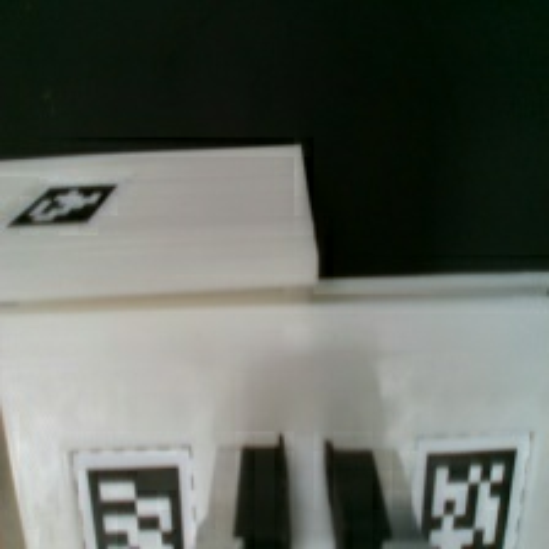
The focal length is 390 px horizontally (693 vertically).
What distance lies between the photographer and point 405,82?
0.12 metres

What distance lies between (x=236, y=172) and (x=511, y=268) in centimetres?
9.7

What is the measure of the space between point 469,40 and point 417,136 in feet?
0.07

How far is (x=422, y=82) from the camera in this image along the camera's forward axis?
0.12m

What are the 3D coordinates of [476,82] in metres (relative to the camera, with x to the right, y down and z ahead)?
(0.063, -0.034, 0.123)

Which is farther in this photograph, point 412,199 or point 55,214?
point 412,199

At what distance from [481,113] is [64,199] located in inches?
5.16

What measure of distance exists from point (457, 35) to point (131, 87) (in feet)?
0.34

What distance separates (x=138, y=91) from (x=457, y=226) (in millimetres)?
109

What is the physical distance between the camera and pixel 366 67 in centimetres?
12.3

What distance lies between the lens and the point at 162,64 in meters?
0.12

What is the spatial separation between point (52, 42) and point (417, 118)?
117mm

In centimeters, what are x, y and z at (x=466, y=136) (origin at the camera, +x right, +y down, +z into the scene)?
(6.2, -2.5, 12.7)

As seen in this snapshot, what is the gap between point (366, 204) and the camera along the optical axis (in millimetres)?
132

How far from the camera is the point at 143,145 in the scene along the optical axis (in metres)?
0.13

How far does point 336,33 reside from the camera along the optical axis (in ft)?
0.40

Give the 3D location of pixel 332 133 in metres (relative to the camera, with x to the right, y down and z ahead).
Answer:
(0.018, -0.025, 0.127)

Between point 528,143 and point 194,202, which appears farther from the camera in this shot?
point 528,143

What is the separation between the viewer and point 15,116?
12.7 centimetres

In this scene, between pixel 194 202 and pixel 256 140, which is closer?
pixel 194 202

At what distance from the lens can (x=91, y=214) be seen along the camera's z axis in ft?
0.36
